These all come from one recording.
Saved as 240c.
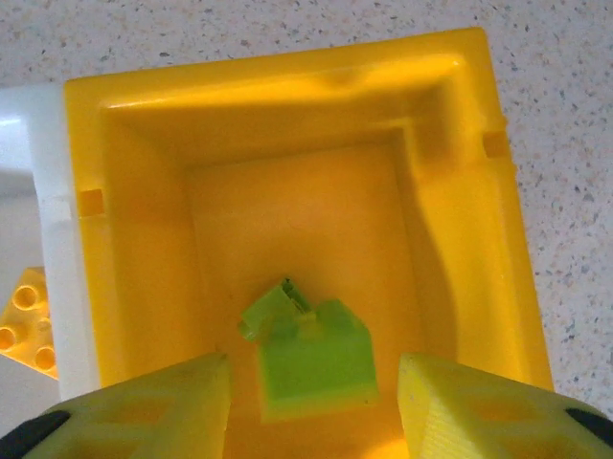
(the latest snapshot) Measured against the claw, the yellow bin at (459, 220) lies right.
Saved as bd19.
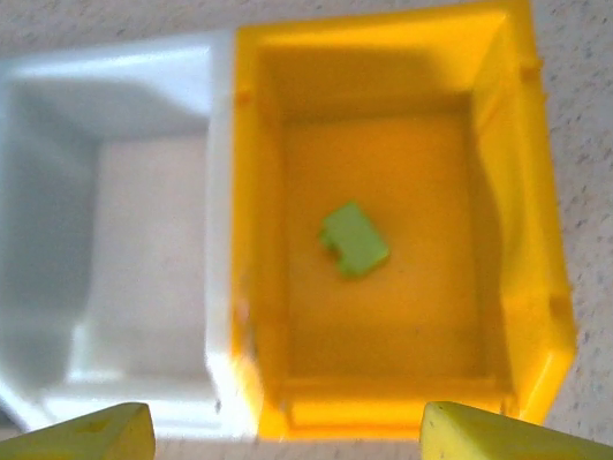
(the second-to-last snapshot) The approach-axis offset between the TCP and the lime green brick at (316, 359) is 0.025 m.
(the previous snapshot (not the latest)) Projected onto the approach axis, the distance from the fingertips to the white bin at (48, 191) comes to 0.026 m.
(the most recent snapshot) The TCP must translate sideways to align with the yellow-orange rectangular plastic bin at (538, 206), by 0.092 m to the right.
